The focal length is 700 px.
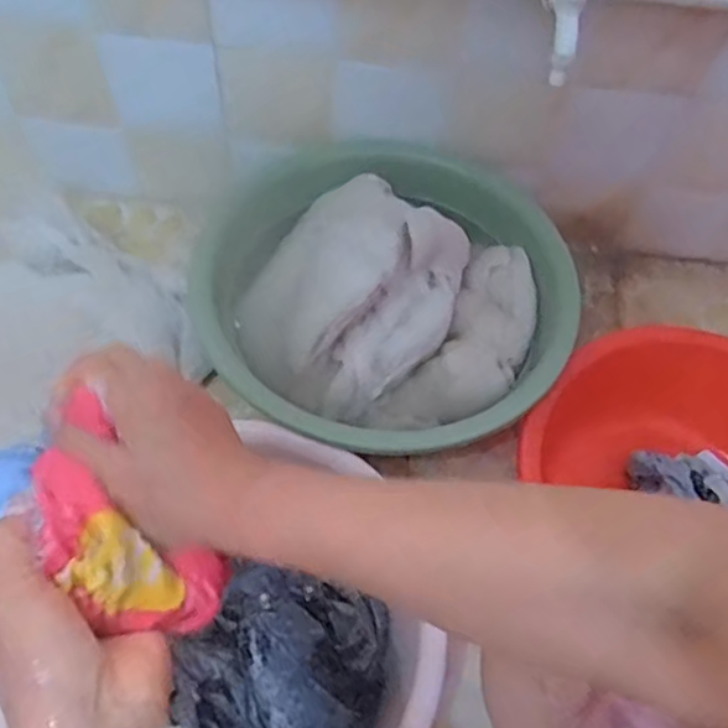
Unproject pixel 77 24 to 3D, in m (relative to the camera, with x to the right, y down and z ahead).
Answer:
(-0.339, -0.402, 0.827)

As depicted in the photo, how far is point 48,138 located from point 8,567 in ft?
2.808

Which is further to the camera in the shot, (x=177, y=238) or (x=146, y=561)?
(x=177, y=238)

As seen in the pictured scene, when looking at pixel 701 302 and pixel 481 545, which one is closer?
pixel 481 545

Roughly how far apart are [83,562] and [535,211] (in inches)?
28.09

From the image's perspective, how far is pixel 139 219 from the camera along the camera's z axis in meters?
1.068

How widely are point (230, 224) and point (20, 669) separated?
835mm

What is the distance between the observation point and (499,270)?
89.3cm

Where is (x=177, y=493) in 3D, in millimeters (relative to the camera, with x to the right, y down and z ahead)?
(-90, 62, 336)

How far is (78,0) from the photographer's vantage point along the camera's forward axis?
31.52 inches

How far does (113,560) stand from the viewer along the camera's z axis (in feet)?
1.058

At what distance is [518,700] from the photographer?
0.382m

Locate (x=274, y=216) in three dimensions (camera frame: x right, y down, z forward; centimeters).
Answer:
(-13.5, -22.2, 105.0)

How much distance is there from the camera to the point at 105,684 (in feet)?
0.988

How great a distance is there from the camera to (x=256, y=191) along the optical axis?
102.3cm

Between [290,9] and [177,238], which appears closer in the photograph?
[290,9]

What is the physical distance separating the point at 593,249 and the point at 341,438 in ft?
1.859

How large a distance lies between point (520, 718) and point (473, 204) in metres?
0.684

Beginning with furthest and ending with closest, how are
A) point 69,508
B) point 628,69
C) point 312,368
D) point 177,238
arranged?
point 177,238, point 628,69, point 312,368, point 69,508

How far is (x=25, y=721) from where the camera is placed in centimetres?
28.6

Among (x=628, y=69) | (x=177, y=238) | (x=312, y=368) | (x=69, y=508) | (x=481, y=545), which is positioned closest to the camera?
(x=481, y=545)

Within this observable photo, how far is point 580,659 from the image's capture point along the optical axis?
28.8cm

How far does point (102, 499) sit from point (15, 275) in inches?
28.73
